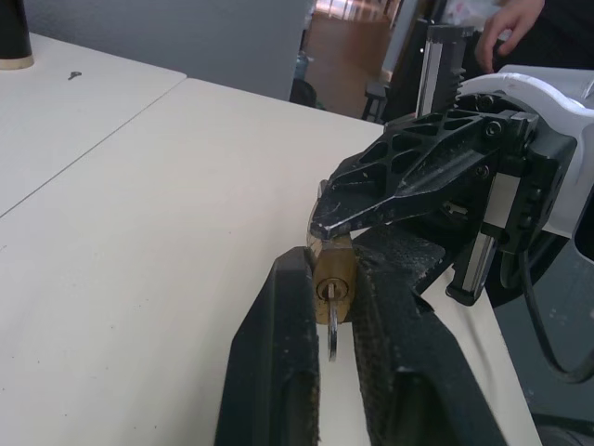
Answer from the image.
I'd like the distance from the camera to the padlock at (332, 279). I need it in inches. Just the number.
3.5
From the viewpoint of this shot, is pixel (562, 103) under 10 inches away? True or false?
true
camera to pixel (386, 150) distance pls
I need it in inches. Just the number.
4.5
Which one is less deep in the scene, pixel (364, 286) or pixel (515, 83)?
pixel (364, 286)
